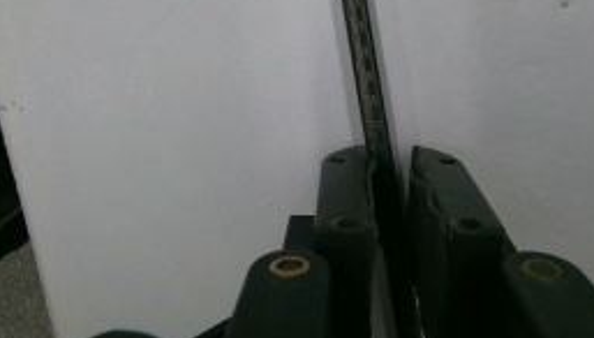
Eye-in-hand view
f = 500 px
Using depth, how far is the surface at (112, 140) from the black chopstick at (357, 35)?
About 0.05 metres
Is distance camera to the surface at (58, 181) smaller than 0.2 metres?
Yes
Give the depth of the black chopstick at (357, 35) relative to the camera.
About 0.10 metres
